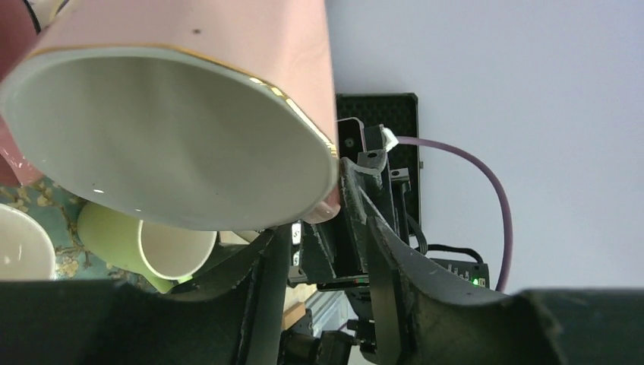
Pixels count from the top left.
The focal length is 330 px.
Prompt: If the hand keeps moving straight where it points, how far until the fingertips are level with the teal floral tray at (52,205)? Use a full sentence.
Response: Along the tool axis, the teal floral tray at (52,205) sits beyond the tool tip by 8.2 centimetres.

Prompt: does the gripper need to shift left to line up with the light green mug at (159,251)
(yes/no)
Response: Yes.

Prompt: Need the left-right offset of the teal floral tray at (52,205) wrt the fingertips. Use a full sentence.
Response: The left/right gap between the gripper fingers and the teal floral tray at (52,205) measures 23.5 centimetres left.

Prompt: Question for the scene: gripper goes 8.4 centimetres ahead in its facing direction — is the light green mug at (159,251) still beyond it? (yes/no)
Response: No.

